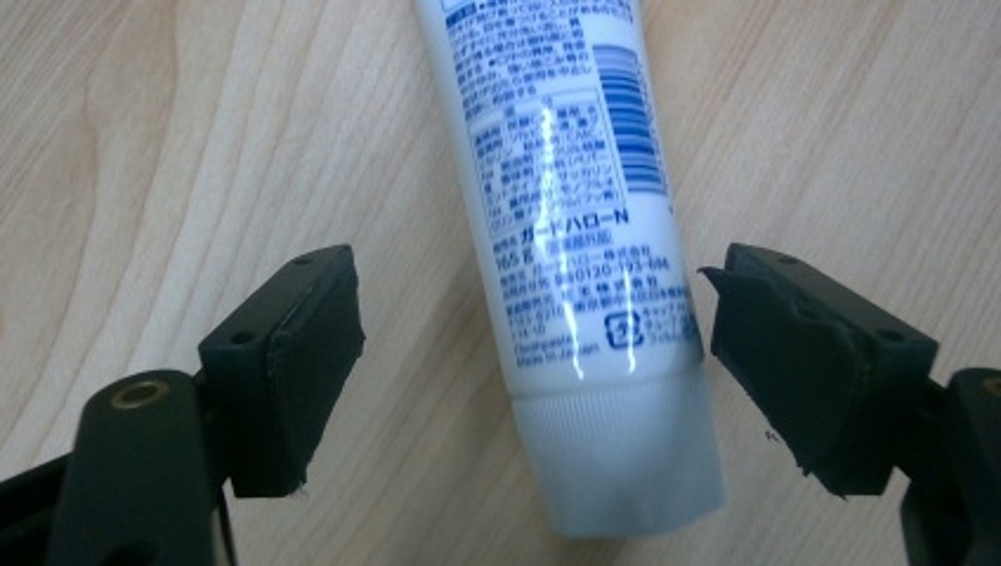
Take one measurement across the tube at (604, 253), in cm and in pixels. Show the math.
Real size ≈ 3.7 cm
Endpoints: (484, 277), (679, 239)
Apparent size = sqrt((679 - 484)^2 + (277 - 239)^2) = 199 px
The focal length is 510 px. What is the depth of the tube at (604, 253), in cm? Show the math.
Distance from the camera = focal length * real size / apparent size = 510 * 3.7 / 199 = 9.5 cm
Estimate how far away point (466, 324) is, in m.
0.127
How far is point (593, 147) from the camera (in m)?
0.094
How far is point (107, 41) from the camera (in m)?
0.134
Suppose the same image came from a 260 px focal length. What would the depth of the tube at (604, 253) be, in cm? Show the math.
Distance from the camera = focal length * real size / apparent size = 260 * 3.7 / 199 = 4.8 cm
